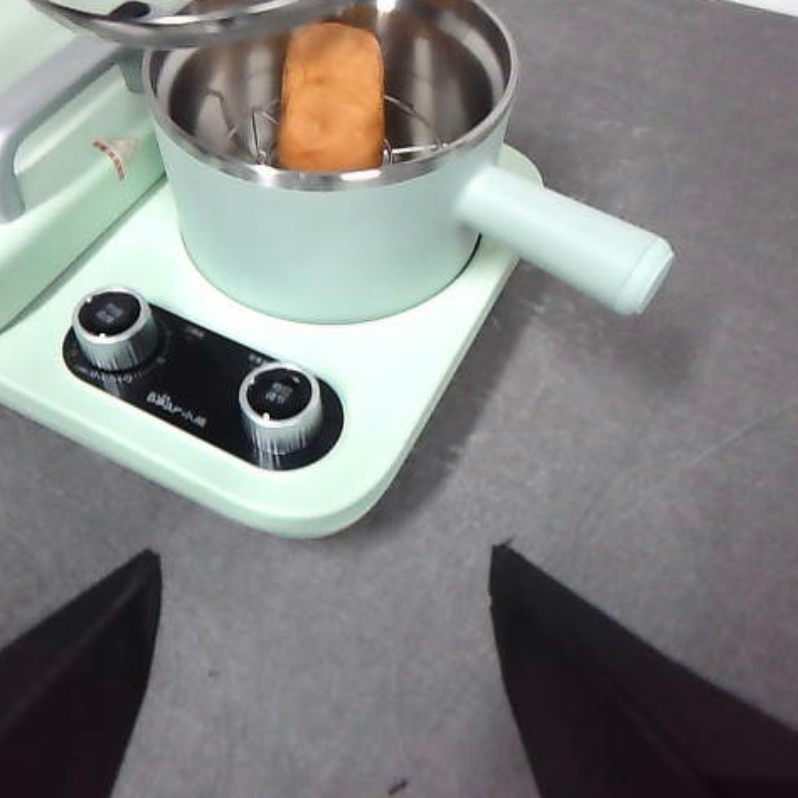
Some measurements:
- If you counted objects on each side of the photo's vertical midline, which side's count, left or right, would leave out the lid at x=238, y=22?
- Right.
- Does the lid come before or after the image centre in a left-to-right scan?
- Before.
